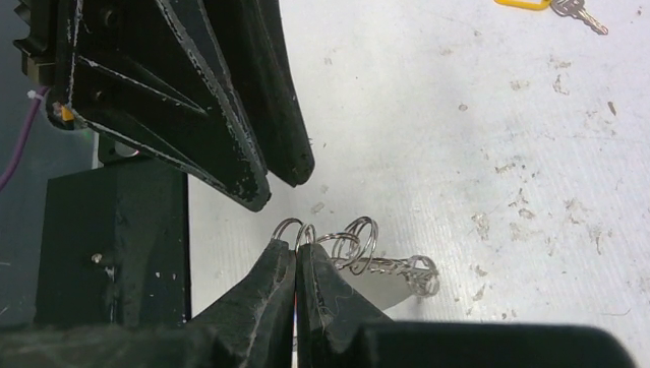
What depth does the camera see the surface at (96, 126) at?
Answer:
approx. 6.2 inches
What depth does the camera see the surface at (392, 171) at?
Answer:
approx. 14.0 inches
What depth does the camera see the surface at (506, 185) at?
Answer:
approx. 13.3 inches
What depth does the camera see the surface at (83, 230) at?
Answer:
approx. 14.7 inches
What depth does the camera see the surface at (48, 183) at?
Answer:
approx. 15.7 inches
